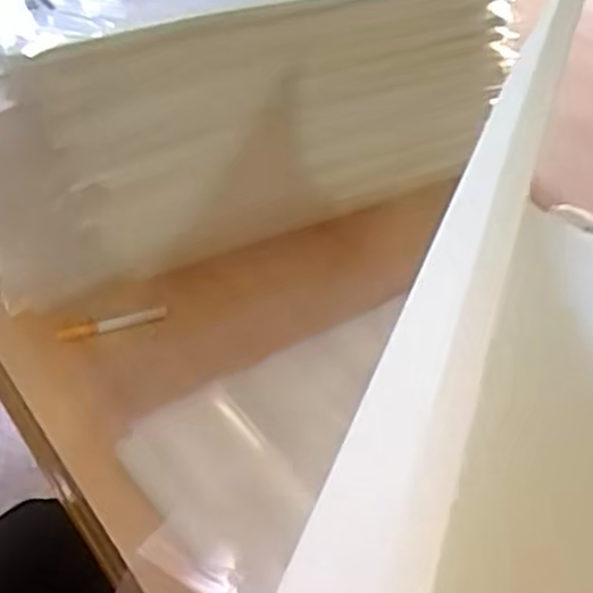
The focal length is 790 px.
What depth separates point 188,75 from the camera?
1.647 ft

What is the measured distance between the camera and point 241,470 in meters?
0.475

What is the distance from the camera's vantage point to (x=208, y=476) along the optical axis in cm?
47.5

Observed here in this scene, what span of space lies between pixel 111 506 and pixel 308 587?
23.6cm

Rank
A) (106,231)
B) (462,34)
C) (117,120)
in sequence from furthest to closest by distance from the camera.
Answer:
1. (462,34)
2. (106,231)
3. (117,120)

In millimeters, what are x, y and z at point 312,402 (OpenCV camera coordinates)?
(11, 74, 551)

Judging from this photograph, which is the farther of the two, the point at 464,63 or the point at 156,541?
the point at 464,63

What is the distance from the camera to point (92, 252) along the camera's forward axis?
22.15 inches

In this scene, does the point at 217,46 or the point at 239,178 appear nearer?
the point at 217,46

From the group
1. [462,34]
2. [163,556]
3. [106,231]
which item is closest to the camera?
[163,556]

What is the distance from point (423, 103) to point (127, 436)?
0.379 meters

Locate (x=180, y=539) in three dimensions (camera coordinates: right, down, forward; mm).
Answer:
(-67, 140, 451)

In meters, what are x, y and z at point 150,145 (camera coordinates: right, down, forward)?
(-0.098, -0.101, 0.528)

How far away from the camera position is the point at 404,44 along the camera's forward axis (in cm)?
63.0

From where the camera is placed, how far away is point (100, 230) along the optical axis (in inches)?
21.61

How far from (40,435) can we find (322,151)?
1.023 feet

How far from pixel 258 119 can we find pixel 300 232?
0.130 meters

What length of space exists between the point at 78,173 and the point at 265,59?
14.9cm

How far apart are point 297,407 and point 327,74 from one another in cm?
24.6

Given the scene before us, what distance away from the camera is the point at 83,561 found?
66.3 centimetres

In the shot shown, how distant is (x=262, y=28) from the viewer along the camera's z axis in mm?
532

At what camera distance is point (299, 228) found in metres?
0.674

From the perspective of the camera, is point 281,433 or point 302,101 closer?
point 281,433
